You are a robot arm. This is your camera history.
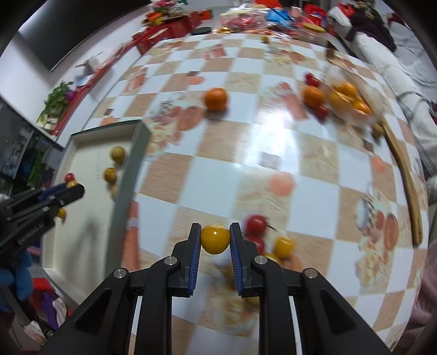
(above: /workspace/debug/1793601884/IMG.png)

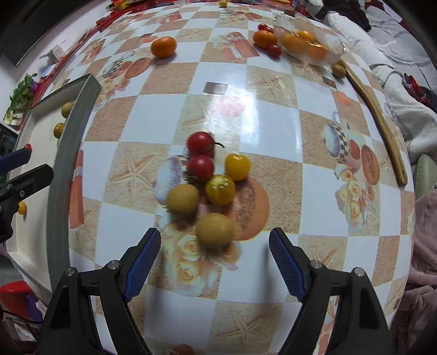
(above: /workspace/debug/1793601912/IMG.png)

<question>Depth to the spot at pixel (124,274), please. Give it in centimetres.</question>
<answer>Around 6.5 centimetres.</answer>
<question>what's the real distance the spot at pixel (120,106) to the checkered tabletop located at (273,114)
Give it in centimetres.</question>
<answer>Around 18.2 centimetres.</answer>
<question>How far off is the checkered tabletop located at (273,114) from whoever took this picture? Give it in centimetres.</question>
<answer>Around 15.7 centimetres.</answer>
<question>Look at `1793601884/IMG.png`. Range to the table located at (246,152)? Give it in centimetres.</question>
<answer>Around 20.4 centimetres.</answer>
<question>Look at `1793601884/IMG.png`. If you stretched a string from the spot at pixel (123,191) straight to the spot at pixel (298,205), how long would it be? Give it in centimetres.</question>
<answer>Around 21.1 centimetres.</answer>
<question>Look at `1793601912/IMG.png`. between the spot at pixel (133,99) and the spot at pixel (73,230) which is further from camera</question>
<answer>The spot at pixel (133,99).</answer>
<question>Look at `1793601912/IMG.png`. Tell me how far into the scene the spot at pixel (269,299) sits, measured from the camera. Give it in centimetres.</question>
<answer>Around 11.8 centimetres.</answer>
